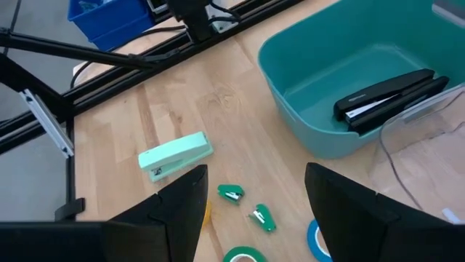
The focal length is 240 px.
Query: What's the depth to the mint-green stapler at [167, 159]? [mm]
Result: ~378 mm
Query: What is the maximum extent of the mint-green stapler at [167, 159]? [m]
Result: ~0.113 m
